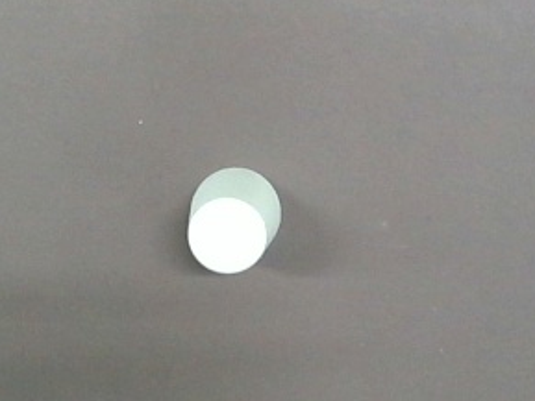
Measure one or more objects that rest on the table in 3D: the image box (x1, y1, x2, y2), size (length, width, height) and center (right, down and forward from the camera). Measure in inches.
1. light blue cylinder: [187, 168, 281, 275]; [2.6, 2.5, 3.5]; [-1.0, 0.4, 21.6] in

